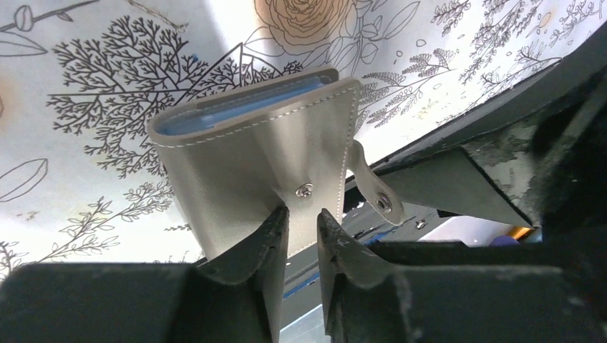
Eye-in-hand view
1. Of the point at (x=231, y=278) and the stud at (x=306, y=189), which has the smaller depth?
the point at (x=231, y=278)
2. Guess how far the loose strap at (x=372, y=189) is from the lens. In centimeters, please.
14.6 centimeters
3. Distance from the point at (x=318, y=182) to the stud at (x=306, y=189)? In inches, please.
0.3 inches
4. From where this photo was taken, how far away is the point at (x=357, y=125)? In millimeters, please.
160 millimeters
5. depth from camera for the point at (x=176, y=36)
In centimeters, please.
9.2 centimeters
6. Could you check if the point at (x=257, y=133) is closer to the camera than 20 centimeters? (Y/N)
Y
